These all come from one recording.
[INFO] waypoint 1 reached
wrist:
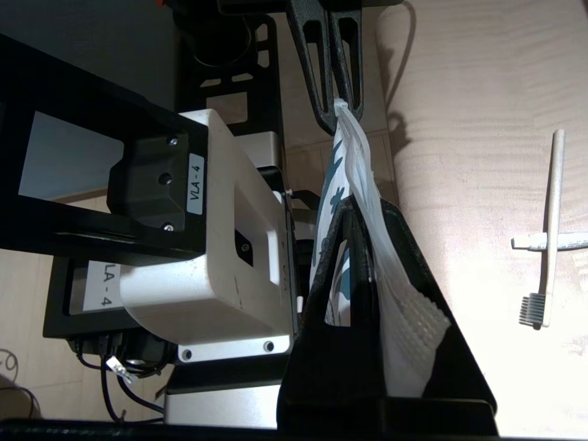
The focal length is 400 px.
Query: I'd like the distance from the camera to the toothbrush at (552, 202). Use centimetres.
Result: around 30.9 cm
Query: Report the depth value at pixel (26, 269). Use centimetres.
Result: around 142.7 cm
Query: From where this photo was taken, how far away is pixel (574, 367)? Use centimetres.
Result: around 27.7 cm
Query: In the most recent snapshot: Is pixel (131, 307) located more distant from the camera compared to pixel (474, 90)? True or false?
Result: false
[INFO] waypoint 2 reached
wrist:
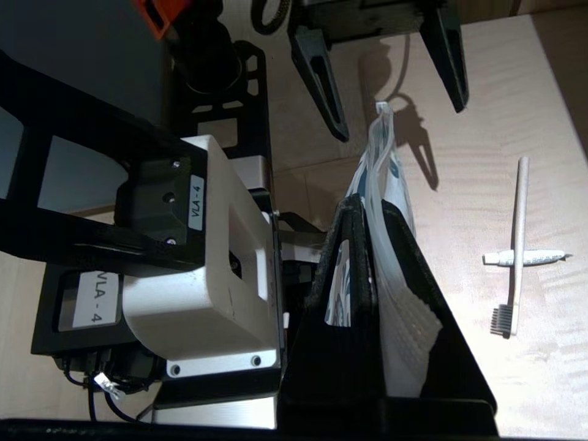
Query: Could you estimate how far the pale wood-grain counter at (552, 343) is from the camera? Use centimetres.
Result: around 31.2 cm
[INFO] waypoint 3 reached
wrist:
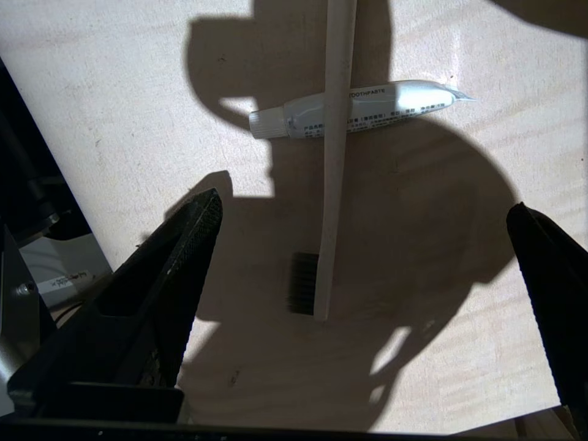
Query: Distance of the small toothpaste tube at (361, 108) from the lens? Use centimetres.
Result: around 12.8 cm
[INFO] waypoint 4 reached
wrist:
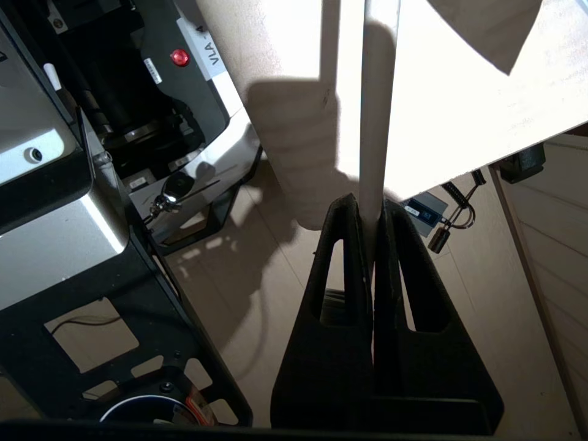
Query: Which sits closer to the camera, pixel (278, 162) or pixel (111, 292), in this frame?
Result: pixel (278, 162)
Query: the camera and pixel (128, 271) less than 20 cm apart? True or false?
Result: false
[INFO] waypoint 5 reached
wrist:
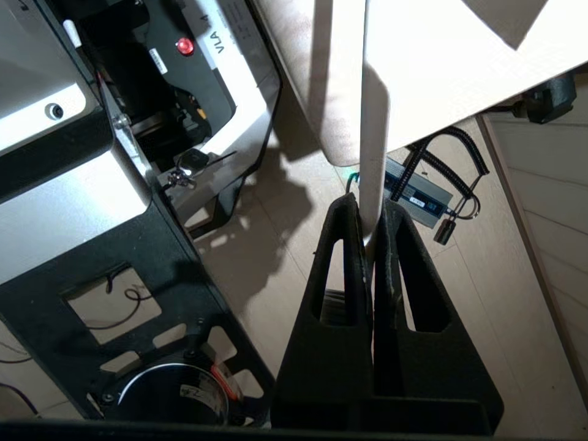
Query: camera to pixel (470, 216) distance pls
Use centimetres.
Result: around 98.4 cm
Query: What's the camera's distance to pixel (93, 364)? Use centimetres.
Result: around 33.5 cm
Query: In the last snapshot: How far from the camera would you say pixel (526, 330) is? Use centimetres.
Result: around 106.3 cm
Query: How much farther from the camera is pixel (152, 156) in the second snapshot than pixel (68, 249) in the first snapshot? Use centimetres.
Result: 7.2 cm
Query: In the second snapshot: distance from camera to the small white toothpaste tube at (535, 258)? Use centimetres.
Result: around 33.2 cm
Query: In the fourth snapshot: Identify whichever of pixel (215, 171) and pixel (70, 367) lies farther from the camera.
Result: pixel (215, 171)
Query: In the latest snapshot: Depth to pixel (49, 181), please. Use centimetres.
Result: around 30.1 cm
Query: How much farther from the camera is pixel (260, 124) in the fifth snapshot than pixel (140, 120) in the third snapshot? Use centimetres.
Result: 53.3 cm
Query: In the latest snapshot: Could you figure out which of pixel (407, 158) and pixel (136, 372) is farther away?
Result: pixel (407, 158)
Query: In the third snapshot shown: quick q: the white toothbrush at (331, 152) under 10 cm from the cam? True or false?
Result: false
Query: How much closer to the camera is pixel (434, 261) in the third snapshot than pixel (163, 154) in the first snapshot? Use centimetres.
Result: 10.9 cm
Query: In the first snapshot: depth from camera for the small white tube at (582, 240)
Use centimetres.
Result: around 29.4 cm
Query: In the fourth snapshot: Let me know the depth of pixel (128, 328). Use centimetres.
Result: around 34.0 cm
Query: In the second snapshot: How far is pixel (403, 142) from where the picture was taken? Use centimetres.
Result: around 41.9 cm
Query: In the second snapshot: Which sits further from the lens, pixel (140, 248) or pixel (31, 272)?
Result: pixel (31, 272)
